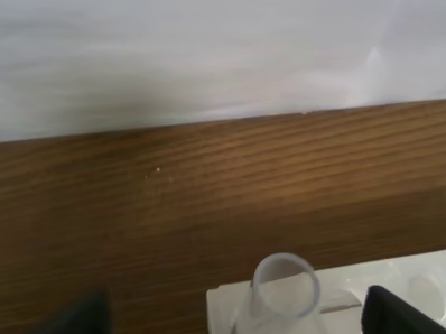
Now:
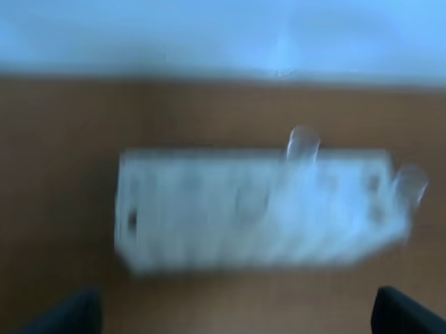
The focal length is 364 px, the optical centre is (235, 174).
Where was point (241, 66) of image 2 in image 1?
[306, 94]
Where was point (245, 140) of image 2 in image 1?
[333, 193]
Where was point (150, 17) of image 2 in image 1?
[189, 42]
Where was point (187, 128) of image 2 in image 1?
[251, 187]
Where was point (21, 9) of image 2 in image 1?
[4, 54]
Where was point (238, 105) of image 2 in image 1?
[310, 146]
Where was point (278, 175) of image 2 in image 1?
out of view
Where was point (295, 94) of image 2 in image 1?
[378, 121]
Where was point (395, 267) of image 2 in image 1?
out of view
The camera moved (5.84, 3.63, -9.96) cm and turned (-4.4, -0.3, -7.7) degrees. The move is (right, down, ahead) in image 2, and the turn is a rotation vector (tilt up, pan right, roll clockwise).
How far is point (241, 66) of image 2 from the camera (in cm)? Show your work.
Same point in image 1: (306, 94)
Lens distortion: small
Corrected for the turn = (306, 94) rotated by (4.4, 0.3, 7.7) degrees = (322, 75)
Parallax in x = 322 − 241 = 81 px
Pixels from centre = 322 − 235 = 87 px
Depth = (focal length × move right − pixels from centre × move ahead) / parallax = (364 × 5.84 − 87 × (-9.96)) / 81 = (2125.76 − (-866.52)) / 81 = 2992.28 / 81 = 36.9 cm
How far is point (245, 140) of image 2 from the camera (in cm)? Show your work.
Same point in image 1: (333, 193)
Lens distortion: small
Corrected for the turn = (333, 193) rotated by (4.4, 0.3, 7.7) degrees = (333, 178)
Parallax in x = 333 − 245 = 88 px
Pixels from centre = 333 − 235 = 98 px
Depth = (focal length × move right − pixels from centre × move ahead) / parallax = (364 × 5.84 − 98 × (-9.96)) / 88 = (2125.76 − (-976.08)) / 88 = 3101.84 / 88 = 35.2 cm
